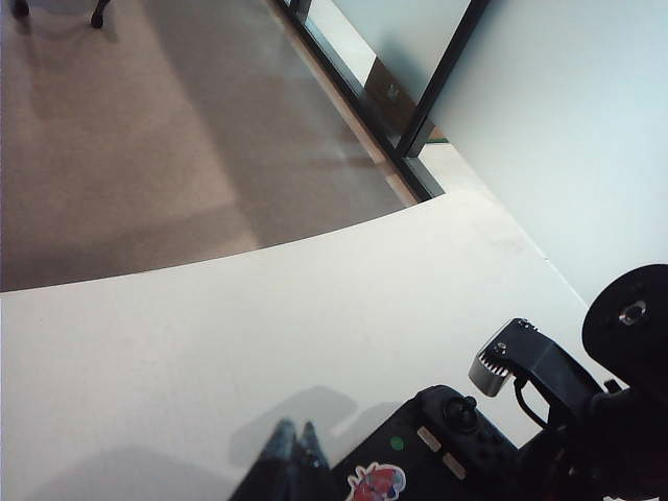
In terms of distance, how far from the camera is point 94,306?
0.38 meters

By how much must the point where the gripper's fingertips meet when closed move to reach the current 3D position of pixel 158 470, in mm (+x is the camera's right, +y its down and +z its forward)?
(-117, 111, 230)

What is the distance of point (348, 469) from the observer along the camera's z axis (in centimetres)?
33.9

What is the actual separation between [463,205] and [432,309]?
7.90 inches

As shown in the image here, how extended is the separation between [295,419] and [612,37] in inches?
45.48

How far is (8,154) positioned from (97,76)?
1.573 feet

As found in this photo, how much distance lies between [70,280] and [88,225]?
175 millimetres

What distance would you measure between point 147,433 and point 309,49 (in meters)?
2.19

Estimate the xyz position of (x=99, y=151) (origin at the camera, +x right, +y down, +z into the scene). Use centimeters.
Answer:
(-72.9, -30.1, 143.1)

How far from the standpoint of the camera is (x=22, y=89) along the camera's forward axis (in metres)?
1.49

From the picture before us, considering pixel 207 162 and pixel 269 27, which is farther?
pixel 269 27

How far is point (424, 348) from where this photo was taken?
46.7 cm

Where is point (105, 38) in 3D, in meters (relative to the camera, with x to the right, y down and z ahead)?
(-0.893, -0.808, 1.797)

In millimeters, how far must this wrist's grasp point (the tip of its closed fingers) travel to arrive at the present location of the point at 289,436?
295

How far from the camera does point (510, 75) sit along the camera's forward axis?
135.1 centimetres

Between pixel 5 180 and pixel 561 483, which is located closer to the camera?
pixel 561 483

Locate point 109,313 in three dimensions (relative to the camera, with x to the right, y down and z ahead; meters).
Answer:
(-0.187, 0.049, 0.381)

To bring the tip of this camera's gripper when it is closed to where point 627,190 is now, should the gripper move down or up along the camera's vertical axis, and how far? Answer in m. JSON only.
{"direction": "up", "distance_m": 0.184}

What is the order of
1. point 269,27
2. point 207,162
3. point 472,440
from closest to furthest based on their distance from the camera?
point 472,440 < point 207,162 < point 269,27

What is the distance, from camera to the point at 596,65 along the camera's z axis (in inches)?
44.73

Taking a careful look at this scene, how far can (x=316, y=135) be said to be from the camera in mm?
1855

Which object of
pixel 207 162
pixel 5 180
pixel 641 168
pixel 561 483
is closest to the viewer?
pixel 561 483

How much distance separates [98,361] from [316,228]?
1.19m

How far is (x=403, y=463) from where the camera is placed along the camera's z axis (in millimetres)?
353

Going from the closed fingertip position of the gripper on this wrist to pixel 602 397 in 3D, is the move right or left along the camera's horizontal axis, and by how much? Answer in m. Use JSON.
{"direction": "right", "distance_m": 0.177}

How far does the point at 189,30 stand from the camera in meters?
2.03
